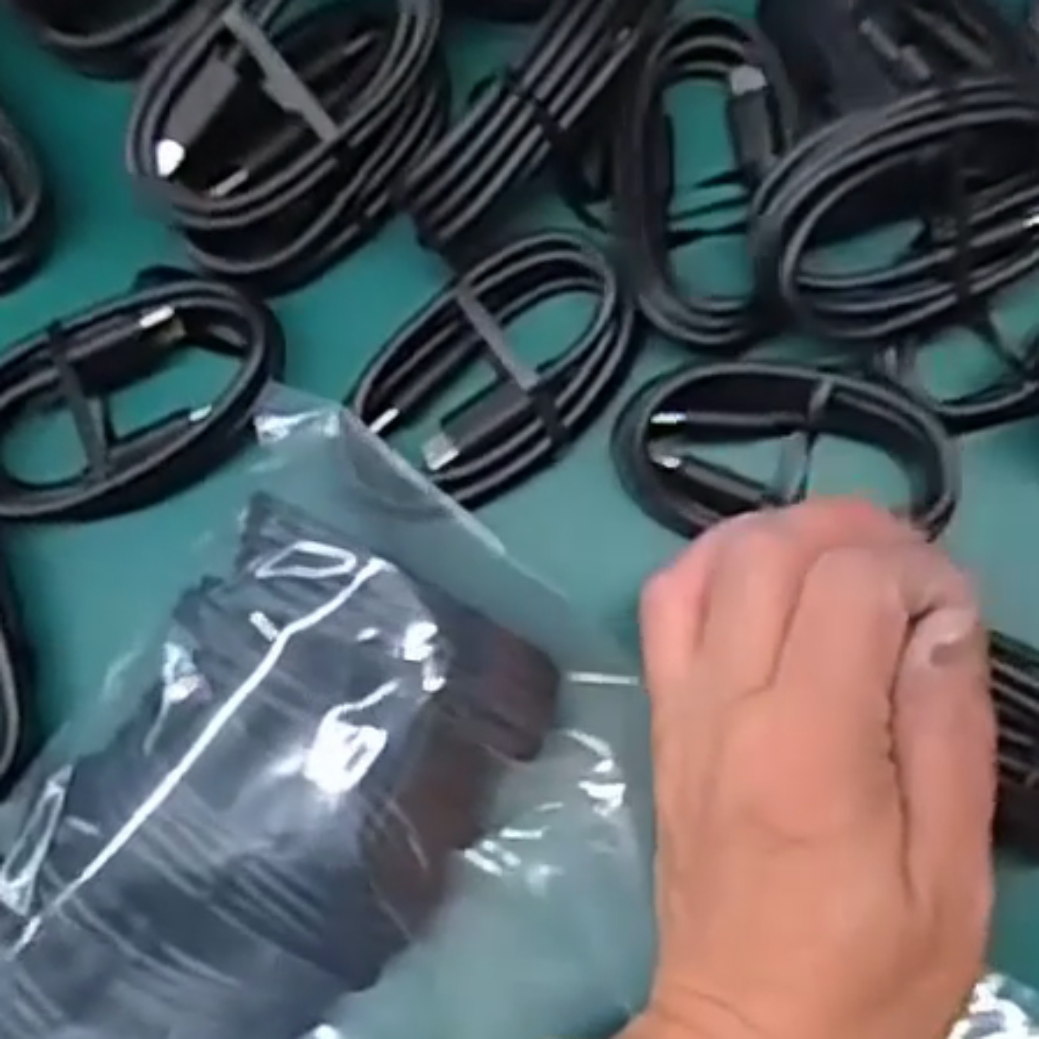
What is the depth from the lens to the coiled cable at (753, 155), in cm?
32.2
